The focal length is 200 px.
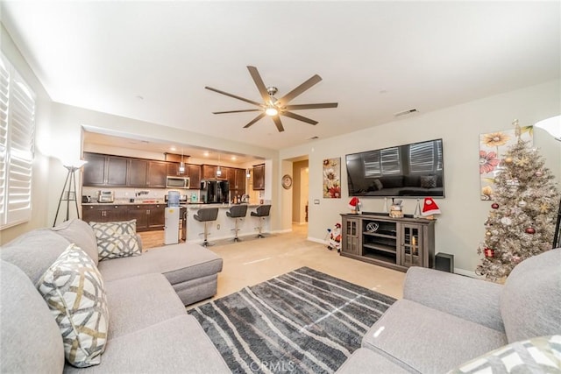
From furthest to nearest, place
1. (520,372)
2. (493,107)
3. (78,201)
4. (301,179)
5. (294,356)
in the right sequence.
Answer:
(301,179) → (78,201) → (493,107) → (294,356) → (520,372)

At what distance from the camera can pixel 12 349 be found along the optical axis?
1.75 feet

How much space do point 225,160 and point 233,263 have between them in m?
5.14

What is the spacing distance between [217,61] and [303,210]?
6647mm

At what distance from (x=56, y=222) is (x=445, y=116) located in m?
6.18

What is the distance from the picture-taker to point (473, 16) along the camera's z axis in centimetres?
155

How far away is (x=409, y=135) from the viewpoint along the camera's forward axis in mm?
3537

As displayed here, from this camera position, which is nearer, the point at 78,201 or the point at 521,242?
the point at 521,242

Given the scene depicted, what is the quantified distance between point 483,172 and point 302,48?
2982 mm

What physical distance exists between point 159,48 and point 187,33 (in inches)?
15.3

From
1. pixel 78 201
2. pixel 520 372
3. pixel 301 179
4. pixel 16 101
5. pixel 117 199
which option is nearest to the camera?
pixel 520 372

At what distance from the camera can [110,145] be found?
229 inches

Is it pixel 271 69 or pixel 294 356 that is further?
pixel 271 69

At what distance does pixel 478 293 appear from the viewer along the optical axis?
46.5 inches

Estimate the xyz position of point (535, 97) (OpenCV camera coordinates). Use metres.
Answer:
(3.17, -1.11, 2.50)

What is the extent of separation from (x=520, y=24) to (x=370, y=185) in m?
2.63

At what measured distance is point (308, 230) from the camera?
5211 millimetres

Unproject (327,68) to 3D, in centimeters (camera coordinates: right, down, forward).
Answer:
(51, -130, 220)

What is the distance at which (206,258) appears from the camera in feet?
7.24

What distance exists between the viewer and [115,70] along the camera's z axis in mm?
2277

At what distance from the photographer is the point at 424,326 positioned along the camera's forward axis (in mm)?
1059

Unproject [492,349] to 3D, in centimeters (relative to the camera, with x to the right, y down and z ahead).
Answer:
(95, 72, 90)

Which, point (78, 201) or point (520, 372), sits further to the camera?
point (78, 201)
